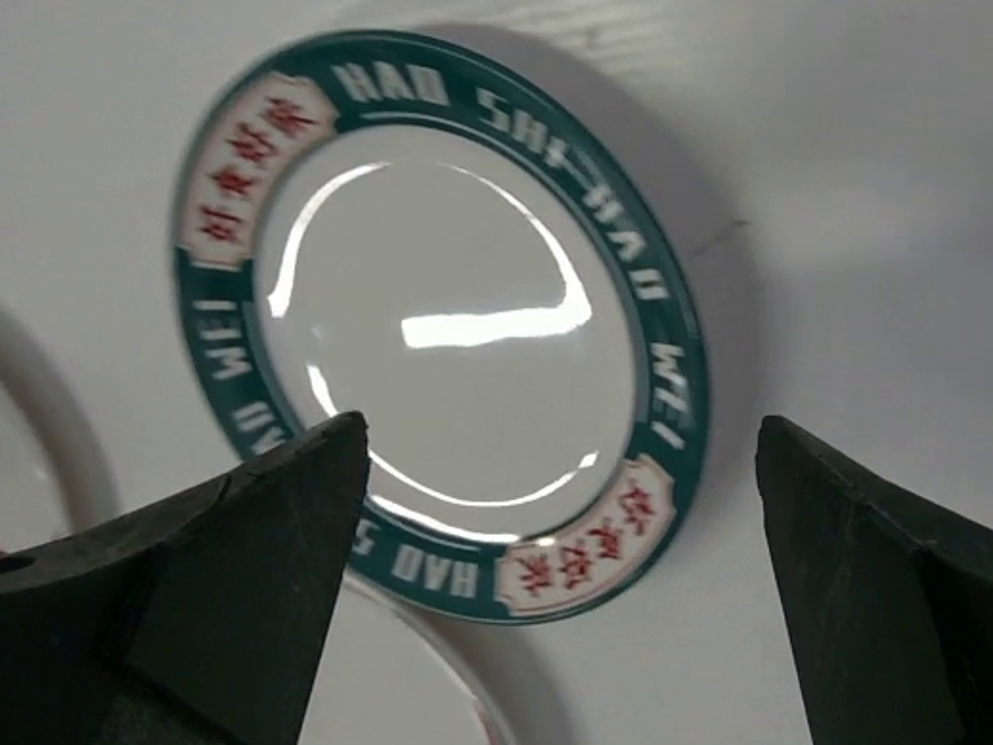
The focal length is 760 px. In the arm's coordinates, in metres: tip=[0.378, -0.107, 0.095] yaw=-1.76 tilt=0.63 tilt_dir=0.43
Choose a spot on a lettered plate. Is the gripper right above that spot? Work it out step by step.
Lettered plate: pixel (402, 726)
Spot straight below the gripper: (666, 321)
Error right in the picture ≈ -0.127 m
Error up in the picture ≈ -0.226 m
Picture right, in the arm's axes = (cos(yaw), sin(yaw)) = (cos(-1.76), sin(-1.76)) = (-0.188, -0.982)
Picture up, in the arm's axes = (-sin(yaw), cos(yaw)) = (0.982, -0.188)
Move = error right · picture right + error up · picture up = -0.127 · (-0.188, -0.982) + (-0.226) · (0.982, -0.188) = (-0.198, 0.167) m
Goal = tip + move = (0.378, -0.107) + (-0.198, 0.167) = (0.180, 0.060) m
Length of the move = √((-0.198)² + 0.167²) = 0.259 m
Lined up (within 0.02 m)? 0.259 ≥ 0.02, so no
